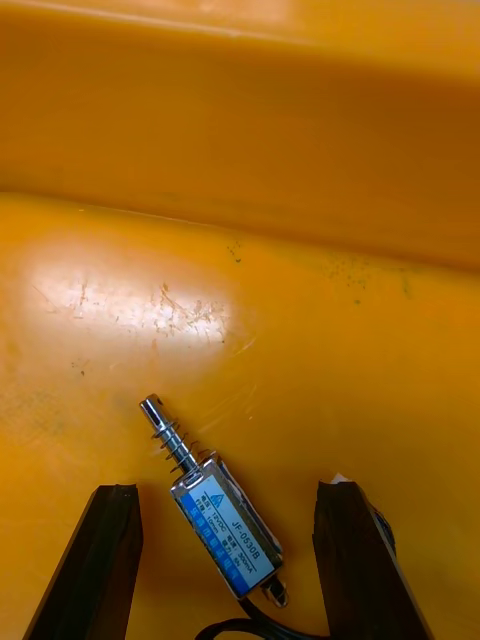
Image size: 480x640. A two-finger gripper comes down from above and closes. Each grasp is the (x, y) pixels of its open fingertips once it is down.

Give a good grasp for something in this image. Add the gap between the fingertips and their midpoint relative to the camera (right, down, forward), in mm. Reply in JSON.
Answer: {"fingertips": [[146, 522], [255, 436]], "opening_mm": 37, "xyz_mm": [-8, 46, 107]}

